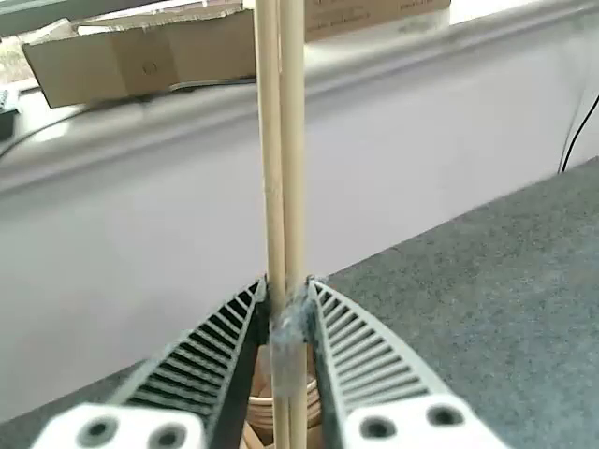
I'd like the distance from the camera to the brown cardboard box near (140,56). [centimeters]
32cm.
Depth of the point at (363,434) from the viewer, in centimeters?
7cm.
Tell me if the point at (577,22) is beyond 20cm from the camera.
Yes.
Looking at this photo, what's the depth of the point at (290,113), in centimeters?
11cm.
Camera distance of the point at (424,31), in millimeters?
416mm.
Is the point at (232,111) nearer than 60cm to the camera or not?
Yes.
